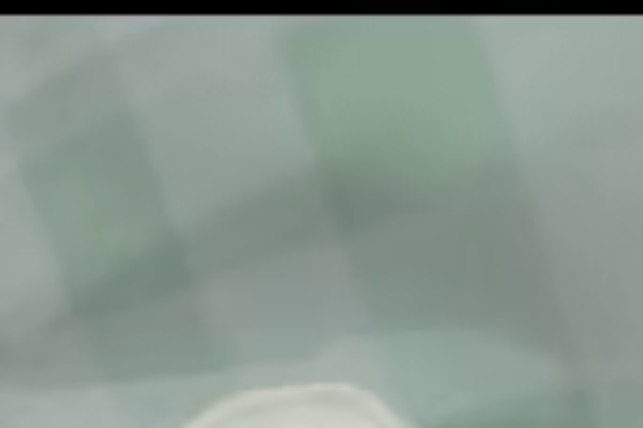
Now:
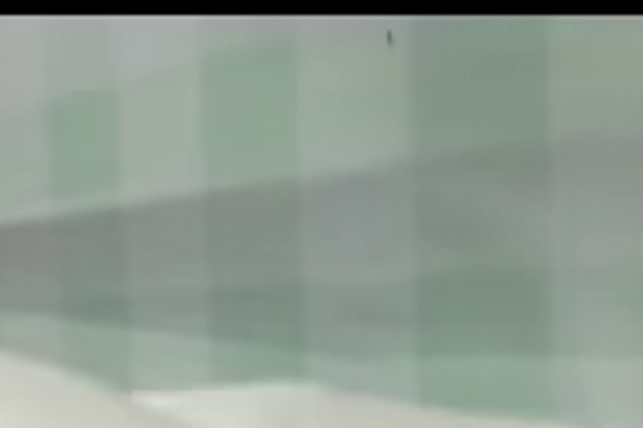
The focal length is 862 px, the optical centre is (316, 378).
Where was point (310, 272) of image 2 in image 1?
out of view
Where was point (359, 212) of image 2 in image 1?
out of view
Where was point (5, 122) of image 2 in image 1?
out of view
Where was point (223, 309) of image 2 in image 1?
out of view
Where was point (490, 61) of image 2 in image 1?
out of view
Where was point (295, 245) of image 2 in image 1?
out of view
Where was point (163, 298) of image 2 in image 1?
out of view
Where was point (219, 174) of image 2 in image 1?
out of view
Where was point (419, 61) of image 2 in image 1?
out of view
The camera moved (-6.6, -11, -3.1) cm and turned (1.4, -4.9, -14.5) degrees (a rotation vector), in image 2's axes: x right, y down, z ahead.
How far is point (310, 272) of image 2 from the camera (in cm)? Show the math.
Same point in image 1: out of view, so can't triangulate
Depth ≈ 25.3 cm
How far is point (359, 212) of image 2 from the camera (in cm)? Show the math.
Same point in image 1: out of view, so can't triangulate
Depth ≈ 24.1 cm
